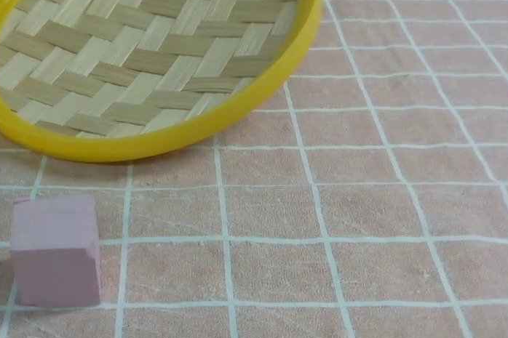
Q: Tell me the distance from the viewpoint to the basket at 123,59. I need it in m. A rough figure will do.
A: 0.42 m
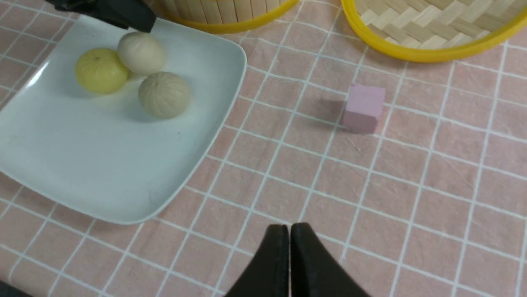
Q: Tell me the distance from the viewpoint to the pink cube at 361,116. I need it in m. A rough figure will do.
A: 0.36 m
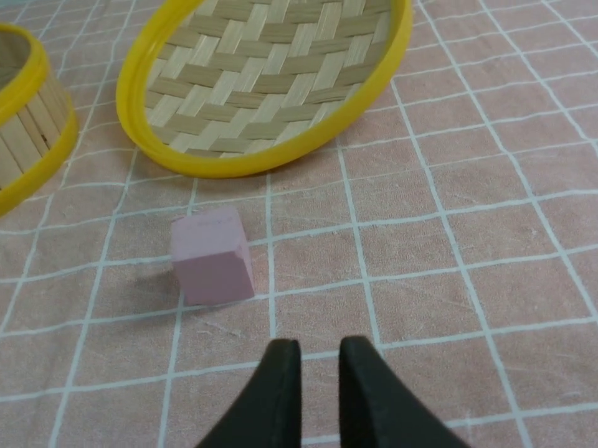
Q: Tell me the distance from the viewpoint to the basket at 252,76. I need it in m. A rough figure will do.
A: 0.42 m
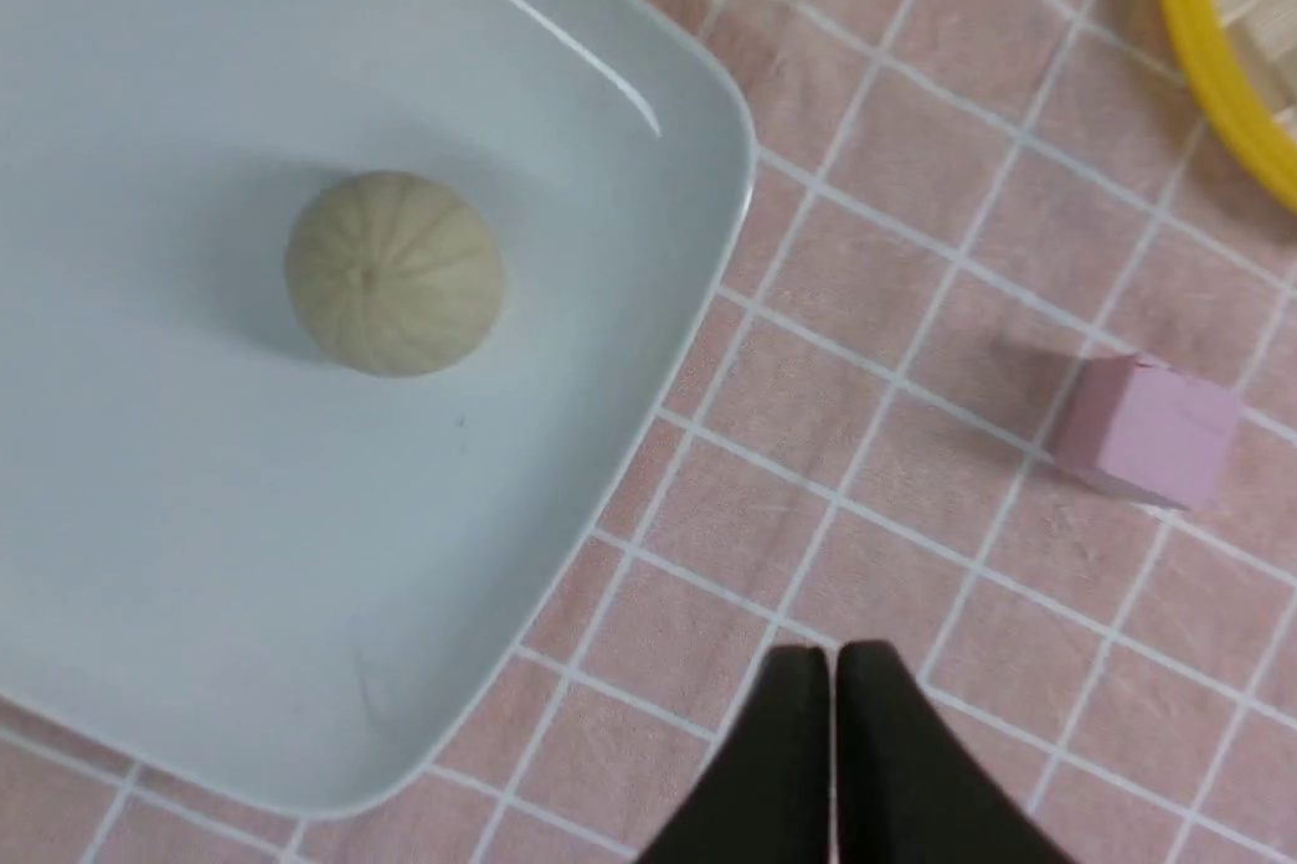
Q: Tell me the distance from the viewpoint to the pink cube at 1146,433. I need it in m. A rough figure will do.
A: 0.31 m
